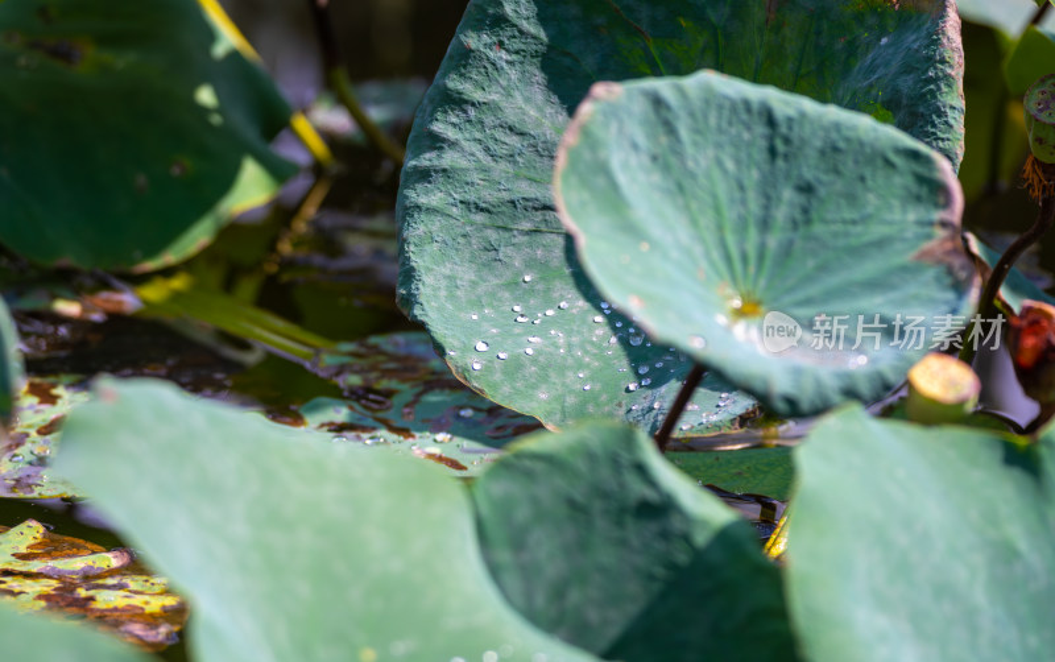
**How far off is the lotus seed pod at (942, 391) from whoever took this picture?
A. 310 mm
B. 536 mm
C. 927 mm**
C

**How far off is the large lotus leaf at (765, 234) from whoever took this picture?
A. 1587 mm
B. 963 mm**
B

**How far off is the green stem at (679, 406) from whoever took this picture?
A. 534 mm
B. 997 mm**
B

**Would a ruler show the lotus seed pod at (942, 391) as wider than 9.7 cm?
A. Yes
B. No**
B

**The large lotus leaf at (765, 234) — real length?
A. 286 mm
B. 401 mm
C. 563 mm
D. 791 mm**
A

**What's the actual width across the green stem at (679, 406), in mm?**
8 mm.

